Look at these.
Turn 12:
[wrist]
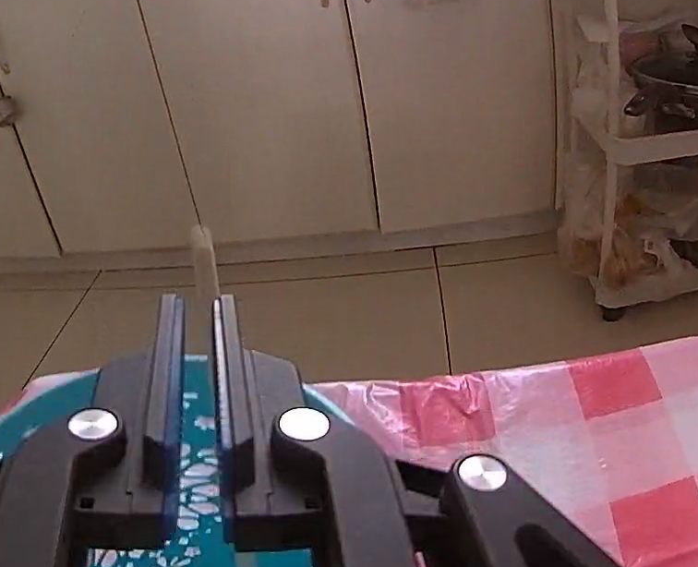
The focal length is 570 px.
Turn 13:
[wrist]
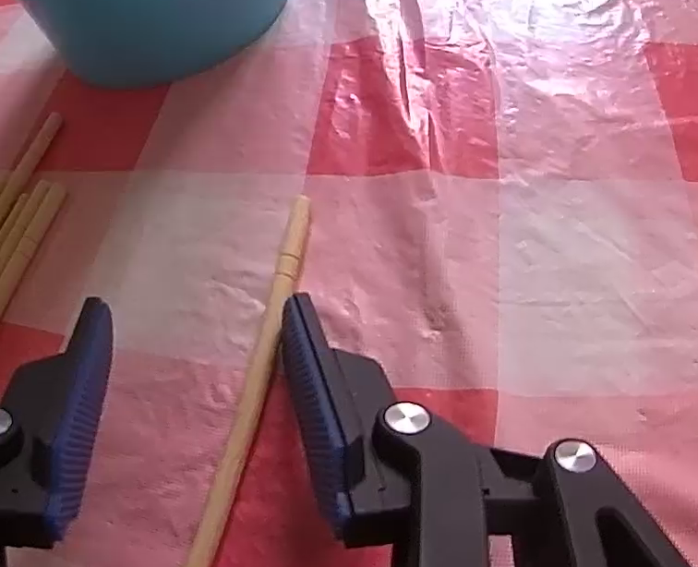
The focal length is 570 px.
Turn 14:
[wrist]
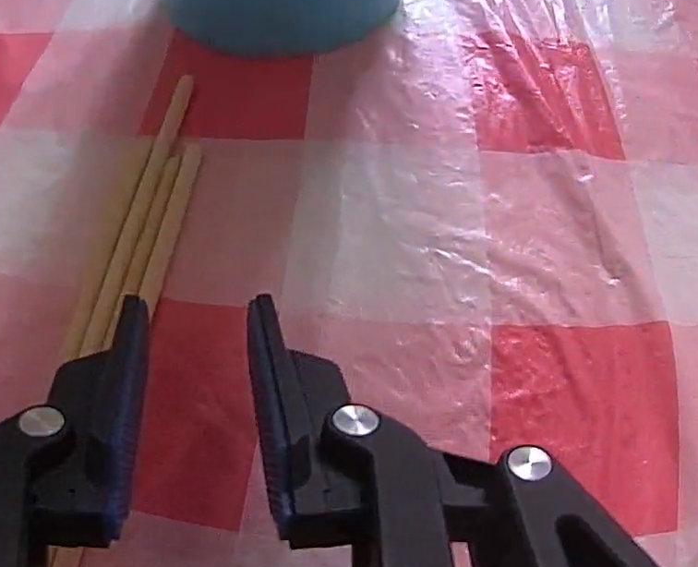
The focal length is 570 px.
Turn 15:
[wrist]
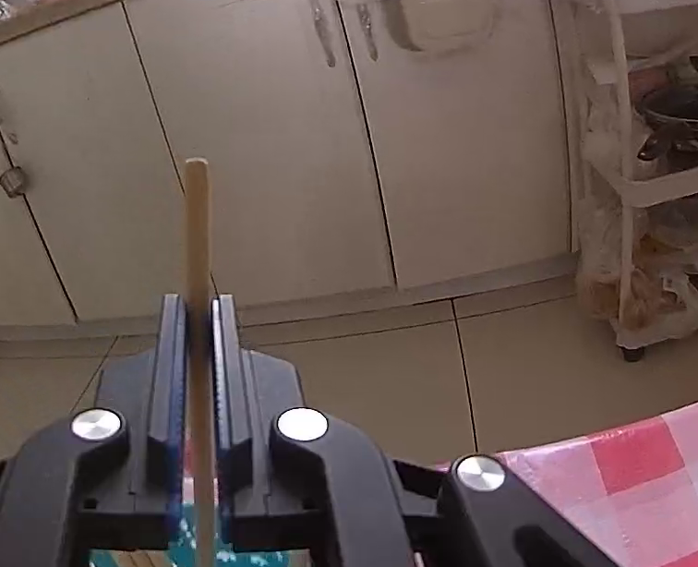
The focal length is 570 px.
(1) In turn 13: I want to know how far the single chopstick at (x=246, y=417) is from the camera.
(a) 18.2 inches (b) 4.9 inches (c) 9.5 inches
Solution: (b)
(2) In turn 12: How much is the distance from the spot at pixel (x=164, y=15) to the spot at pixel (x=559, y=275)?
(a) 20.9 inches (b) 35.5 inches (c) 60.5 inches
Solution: (b)
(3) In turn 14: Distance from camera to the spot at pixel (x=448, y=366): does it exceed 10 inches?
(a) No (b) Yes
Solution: (a)
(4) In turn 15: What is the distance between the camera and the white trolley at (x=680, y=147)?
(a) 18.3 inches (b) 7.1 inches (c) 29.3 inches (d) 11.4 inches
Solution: (c)
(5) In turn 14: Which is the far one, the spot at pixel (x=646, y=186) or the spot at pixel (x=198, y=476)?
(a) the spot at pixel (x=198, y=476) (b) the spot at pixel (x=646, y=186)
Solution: (b)
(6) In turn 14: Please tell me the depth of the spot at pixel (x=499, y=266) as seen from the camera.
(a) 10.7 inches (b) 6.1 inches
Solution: (b)
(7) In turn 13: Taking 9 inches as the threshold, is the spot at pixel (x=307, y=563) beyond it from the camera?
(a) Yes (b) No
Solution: (b)
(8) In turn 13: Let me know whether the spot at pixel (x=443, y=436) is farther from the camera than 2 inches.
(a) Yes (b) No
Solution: (a)
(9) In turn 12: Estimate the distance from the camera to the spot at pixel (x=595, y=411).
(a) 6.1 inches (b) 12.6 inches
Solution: (b)
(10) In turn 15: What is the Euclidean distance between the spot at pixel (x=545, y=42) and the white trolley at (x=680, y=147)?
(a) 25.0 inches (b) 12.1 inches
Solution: (b)
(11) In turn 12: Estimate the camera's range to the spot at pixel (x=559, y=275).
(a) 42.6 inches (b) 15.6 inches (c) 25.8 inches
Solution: (a)
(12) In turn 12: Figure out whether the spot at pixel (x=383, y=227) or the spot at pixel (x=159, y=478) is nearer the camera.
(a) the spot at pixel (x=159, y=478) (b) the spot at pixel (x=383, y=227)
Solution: (a)
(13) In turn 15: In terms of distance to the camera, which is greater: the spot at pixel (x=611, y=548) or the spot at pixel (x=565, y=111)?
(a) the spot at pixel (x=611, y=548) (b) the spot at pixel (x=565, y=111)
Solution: (b)
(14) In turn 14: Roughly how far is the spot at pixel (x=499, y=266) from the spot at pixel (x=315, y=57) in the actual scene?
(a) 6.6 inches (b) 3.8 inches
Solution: (b)
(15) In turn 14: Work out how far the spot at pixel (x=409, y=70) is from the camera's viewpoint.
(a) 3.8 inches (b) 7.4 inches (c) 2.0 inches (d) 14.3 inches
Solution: (b)
